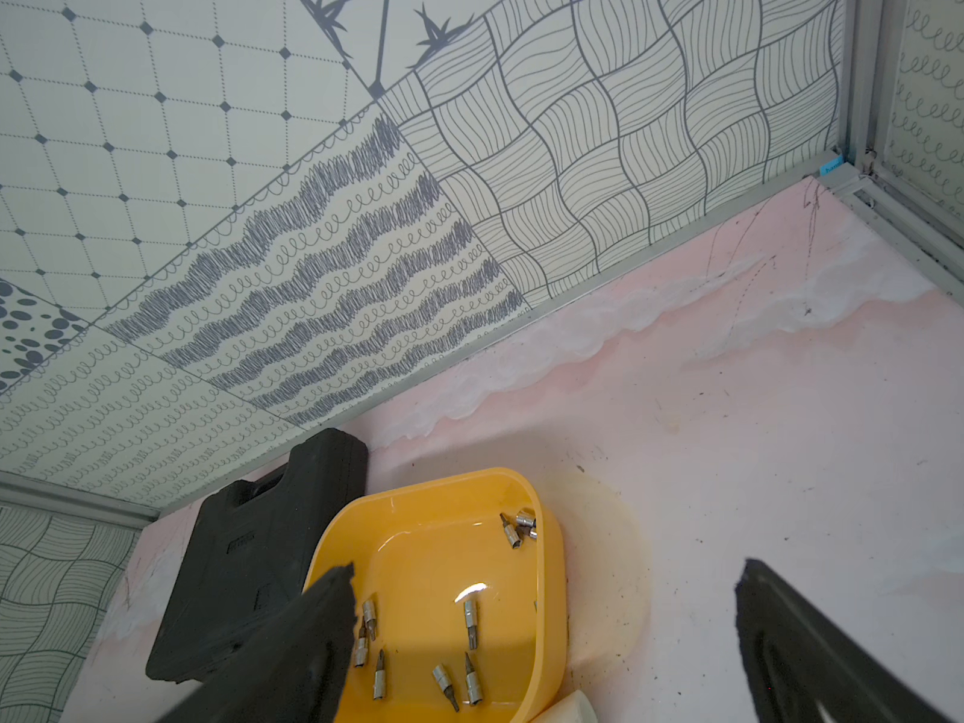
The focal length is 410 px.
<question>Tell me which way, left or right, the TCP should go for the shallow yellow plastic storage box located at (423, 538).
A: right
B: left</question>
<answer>B</answer>
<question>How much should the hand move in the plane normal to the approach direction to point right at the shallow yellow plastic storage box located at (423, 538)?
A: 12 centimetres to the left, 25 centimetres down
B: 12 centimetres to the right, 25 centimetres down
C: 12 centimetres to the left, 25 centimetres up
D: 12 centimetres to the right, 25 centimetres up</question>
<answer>A</answer>
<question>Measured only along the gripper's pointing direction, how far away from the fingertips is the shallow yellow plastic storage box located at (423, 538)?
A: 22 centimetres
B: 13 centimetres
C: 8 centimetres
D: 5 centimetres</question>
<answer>A</answer>
